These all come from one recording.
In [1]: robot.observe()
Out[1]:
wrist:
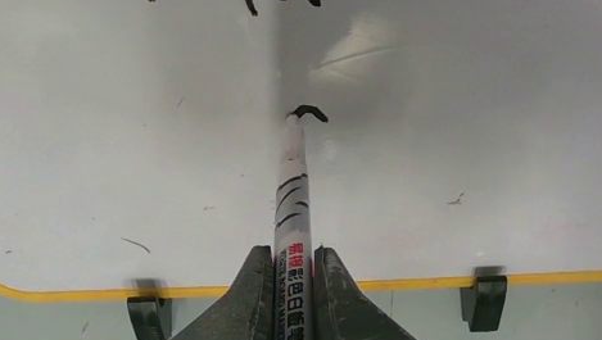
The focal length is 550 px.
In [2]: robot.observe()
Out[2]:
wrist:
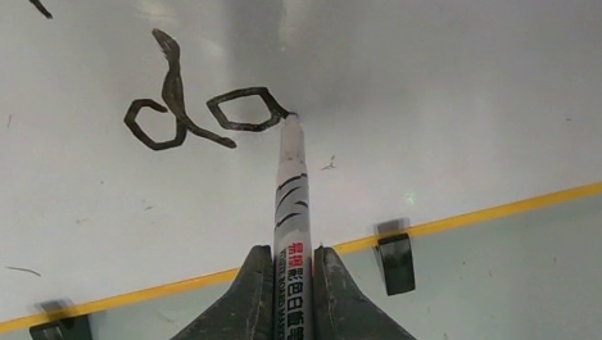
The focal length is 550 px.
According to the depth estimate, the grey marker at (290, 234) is 0.13 meters from the camera.
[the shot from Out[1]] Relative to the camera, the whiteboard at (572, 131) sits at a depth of 0.20 meters.
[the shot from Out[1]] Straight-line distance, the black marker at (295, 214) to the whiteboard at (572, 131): 0.12 meters.
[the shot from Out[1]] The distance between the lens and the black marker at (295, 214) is 0.14 meters.
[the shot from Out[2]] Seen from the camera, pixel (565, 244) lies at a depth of 0.25 meters.
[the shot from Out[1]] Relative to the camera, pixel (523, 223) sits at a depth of 0.23 meters.
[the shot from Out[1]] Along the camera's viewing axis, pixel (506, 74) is 0.19 meters out.
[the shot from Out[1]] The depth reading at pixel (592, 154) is 0.21 meters.
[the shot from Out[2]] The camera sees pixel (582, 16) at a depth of 0.19 meters.
